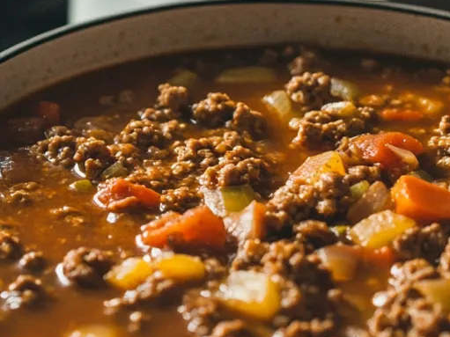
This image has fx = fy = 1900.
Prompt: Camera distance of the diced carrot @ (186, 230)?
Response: 27.9 in, roughly.

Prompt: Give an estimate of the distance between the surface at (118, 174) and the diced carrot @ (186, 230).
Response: It comes to 2.2 in.

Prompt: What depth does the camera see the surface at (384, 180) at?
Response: Maybe 29.1 in.

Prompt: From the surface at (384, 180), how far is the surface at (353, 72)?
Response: Close to 3.4 in.

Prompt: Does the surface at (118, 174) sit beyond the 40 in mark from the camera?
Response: nope

